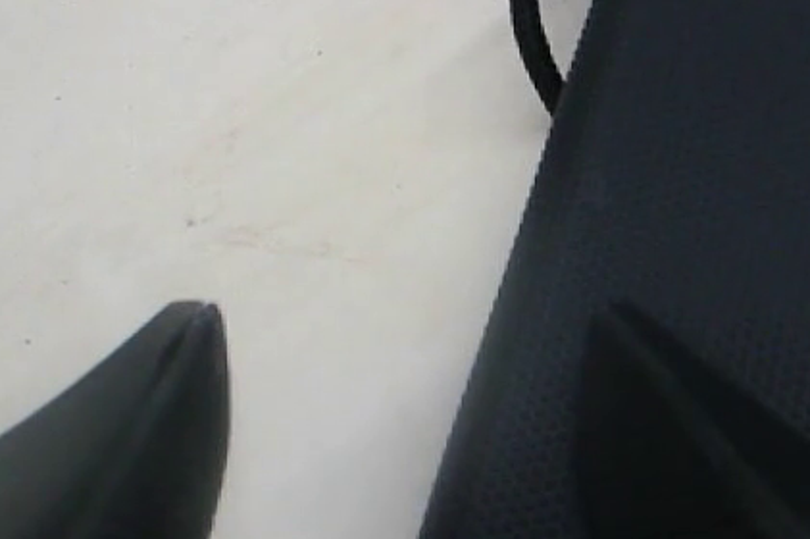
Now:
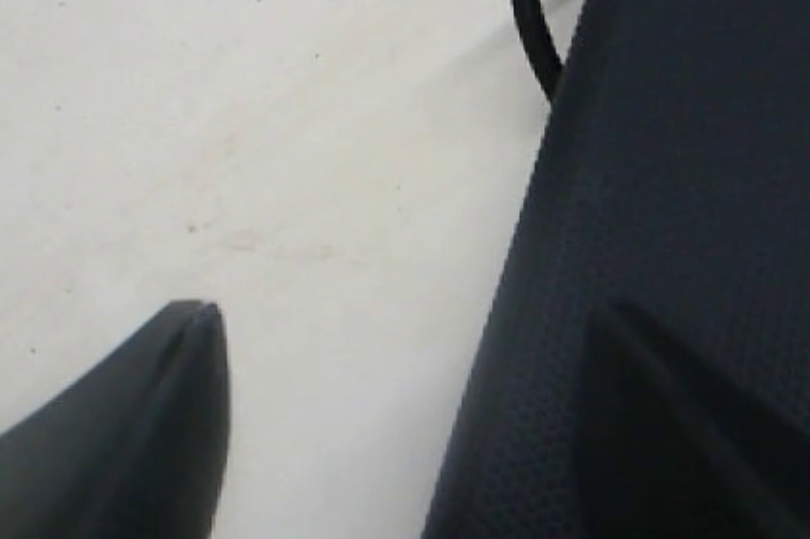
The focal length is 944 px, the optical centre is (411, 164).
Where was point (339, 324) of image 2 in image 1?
[337, 322]
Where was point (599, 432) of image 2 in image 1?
on the gripper
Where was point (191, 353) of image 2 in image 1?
on the gripper
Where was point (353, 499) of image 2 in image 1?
[348, 497]
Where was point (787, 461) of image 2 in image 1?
on the gripper
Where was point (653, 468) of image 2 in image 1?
on the gripper
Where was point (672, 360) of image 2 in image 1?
on the gripper
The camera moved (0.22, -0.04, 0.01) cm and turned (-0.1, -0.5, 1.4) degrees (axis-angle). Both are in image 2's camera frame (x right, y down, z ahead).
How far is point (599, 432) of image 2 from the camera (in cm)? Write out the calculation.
Same point in image 1: it moves with the camera, so can't triangulate
Depth by eye ≈ 10.8 cm
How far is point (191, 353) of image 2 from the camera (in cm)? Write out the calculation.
Same point in image 1: it moves with the camera, so can't triangulate
Depth by eye ≈ 10.1 cm
